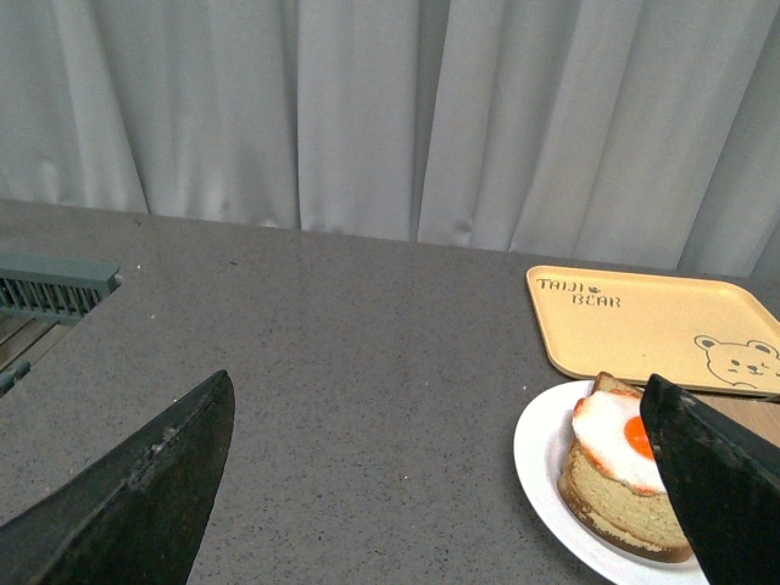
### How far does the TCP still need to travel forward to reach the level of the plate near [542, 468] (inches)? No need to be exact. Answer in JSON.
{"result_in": 8}

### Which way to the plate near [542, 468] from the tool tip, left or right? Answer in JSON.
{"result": "right"}

